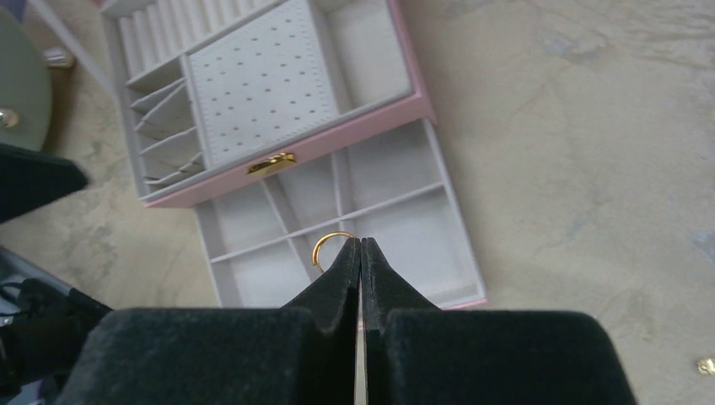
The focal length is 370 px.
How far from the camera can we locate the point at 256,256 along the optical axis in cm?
33.2

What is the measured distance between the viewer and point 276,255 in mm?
325

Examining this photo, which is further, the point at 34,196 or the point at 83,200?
the point at 83,200

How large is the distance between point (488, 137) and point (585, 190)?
0.077 m

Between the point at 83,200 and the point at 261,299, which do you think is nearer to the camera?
the point at 261,299

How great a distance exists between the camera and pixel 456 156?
0.285m

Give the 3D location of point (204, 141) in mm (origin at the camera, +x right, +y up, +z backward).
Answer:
(-117, 49, -267)

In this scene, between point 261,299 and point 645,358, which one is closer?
point 645,358

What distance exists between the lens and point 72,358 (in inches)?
14.99

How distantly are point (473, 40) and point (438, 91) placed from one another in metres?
0.046

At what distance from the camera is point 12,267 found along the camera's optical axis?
452 millimetres

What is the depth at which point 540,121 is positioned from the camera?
0.266 metres

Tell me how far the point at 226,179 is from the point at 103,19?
0.177 metres

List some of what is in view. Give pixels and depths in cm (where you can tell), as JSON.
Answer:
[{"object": "gold ring", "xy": [331, 243]}, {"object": "pink box", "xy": [336, 141], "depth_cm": 25.4}]

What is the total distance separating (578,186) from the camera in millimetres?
257

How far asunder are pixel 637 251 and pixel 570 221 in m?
0.046

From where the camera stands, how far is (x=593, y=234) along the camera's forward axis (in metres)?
0.254

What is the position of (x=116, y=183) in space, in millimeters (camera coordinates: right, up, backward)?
(-275, 28, -403)
